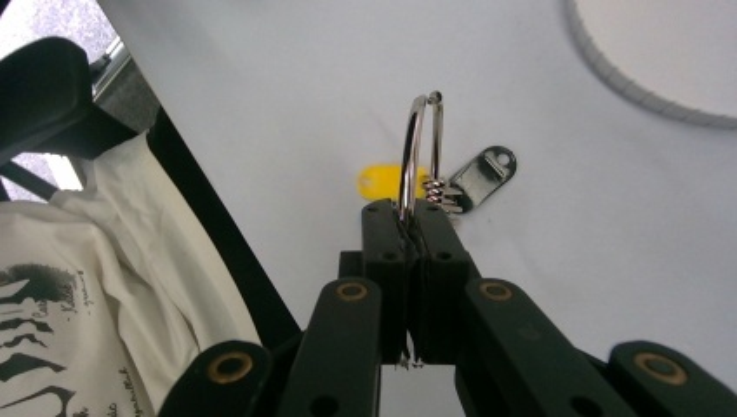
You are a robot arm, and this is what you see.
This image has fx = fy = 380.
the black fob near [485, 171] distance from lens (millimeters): 216
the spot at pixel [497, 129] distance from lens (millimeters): 217
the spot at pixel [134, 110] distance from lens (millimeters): 1182
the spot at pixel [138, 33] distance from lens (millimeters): 316
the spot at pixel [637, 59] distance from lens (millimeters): 184
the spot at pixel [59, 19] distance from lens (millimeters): 1370
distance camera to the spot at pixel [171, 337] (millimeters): 340
